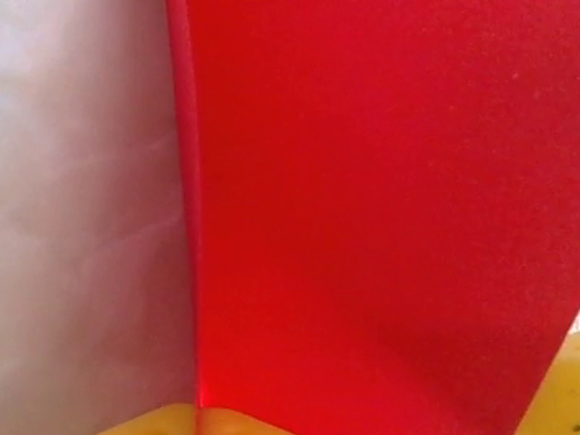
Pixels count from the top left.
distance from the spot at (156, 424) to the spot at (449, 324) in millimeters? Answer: 40 mm
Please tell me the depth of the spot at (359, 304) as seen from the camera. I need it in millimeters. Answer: 89 mm
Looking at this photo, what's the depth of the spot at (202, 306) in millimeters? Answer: 93 mm
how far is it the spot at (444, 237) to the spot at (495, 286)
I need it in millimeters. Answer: 9 mm
